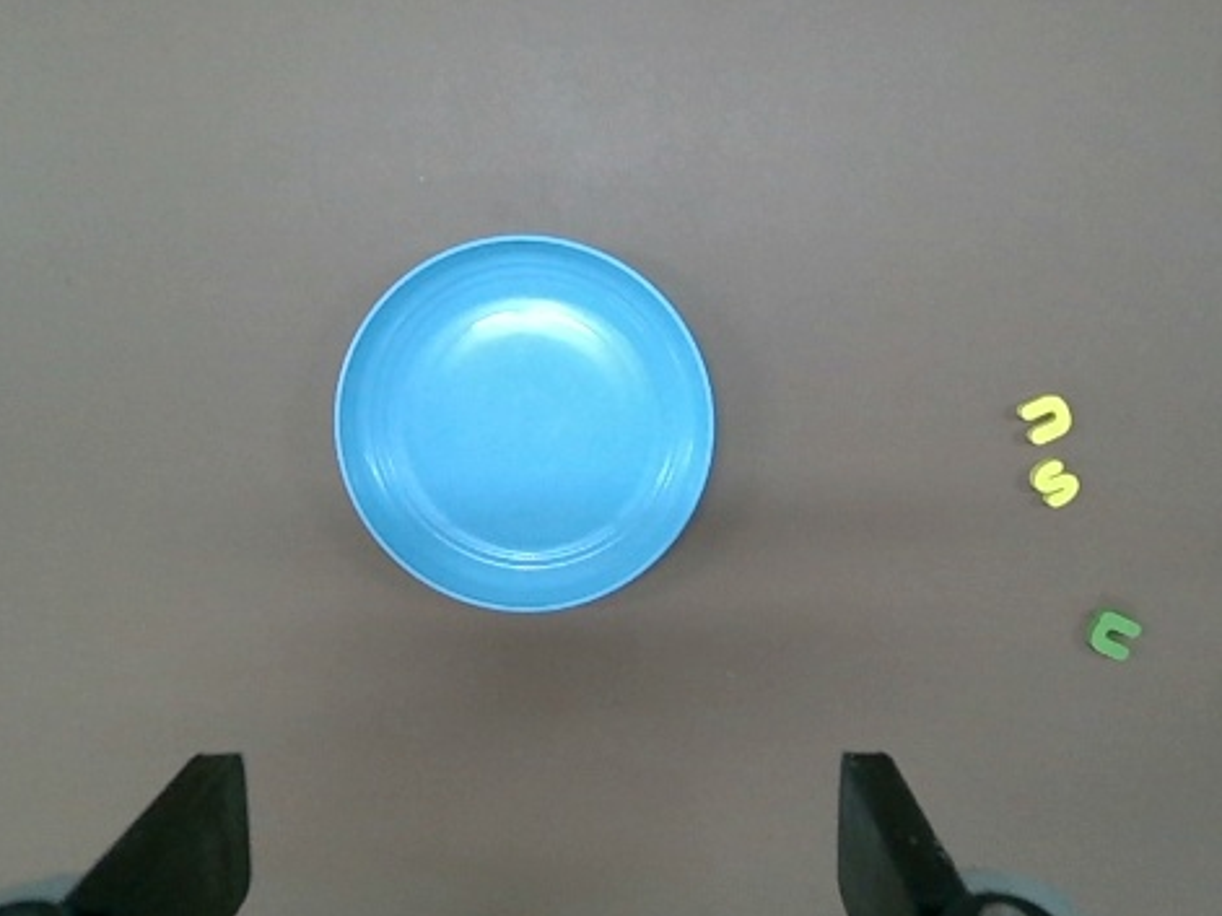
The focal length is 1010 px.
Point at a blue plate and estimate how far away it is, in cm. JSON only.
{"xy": [525, 424], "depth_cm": 54.3}
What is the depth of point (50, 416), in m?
0.551
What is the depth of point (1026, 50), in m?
0.524
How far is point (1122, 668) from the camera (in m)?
0.556
